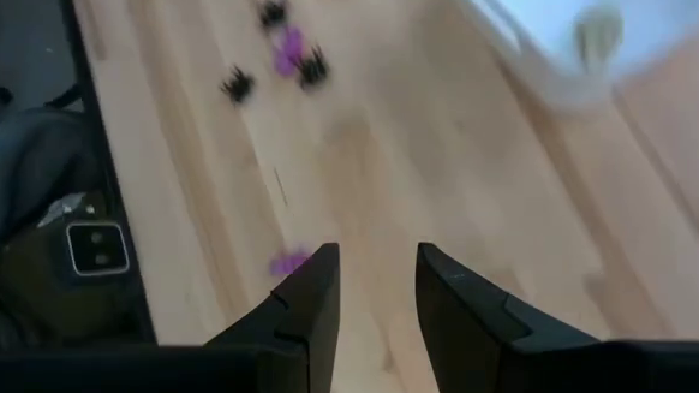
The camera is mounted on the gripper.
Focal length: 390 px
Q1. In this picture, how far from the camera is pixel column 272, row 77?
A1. 11.7 in

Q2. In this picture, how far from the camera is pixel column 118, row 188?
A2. 13.7 in

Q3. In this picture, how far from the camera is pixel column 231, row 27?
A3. 12.5 in

